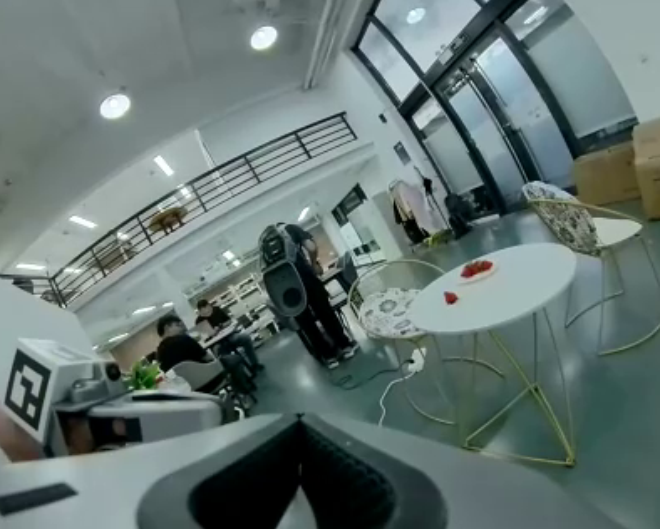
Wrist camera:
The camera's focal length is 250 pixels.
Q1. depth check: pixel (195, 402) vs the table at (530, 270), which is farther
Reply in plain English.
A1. The table at (530, 270) is more distant.

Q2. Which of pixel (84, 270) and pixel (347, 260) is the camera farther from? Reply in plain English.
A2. Pixel (84, 270) is farther.

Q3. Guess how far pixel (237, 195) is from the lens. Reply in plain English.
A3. It's roughly 4.37 m from the lens.

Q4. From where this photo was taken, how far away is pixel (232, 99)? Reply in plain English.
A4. Depth: 4.45 m.

